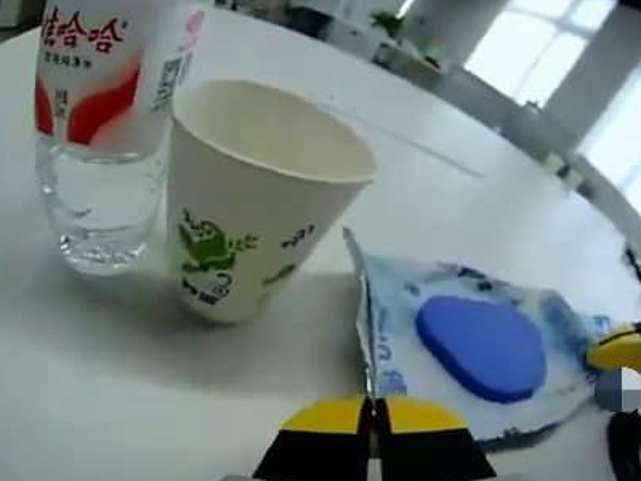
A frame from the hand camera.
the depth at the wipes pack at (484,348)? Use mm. Approx. 173 mm.
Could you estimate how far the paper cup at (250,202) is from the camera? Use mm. Approx. 90 mm.
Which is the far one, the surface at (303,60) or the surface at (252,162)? The surface at (303,60).
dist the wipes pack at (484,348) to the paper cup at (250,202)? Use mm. Approx. 157 mm.
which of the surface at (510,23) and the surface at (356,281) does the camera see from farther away The surface at (510,23).
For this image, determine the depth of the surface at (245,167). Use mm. Approx. 82 mm.
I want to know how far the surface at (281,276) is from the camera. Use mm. Approx. 124 mm.
